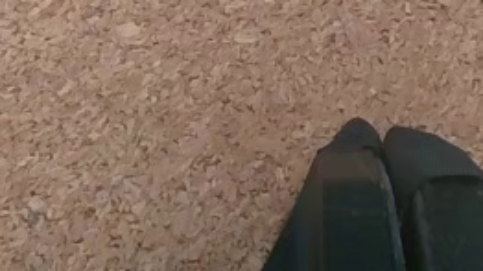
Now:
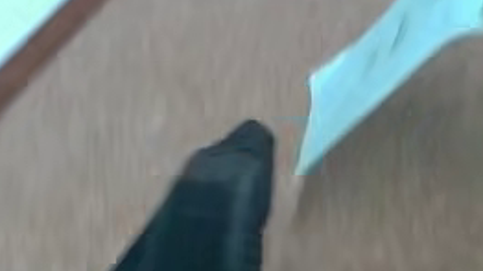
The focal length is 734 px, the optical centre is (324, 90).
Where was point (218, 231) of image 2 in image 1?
on the gripper
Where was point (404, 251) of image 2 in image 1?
out of view
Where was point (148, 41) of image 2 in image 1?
out of view
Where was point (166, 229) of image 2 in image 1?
on the gripper
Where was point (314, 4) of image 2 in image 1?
out of view
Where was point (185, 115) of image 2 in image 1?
out of view
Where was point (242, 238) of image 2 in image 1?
on the gripper
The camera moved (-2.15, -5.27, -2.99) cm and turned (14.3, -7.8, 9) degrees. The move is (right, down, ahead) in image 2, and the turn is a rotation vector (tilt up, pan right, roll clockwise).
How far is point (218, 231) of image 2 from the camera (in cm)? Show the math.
Match in image 1: it moves with the camera, so can't triangulate
Estimated depth ≈ 7.3 cm
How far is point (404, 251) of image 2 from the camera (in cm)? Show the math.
Match in image 1: out of view, so can't triangulate
Estimated depth ≈ 18.9 cm
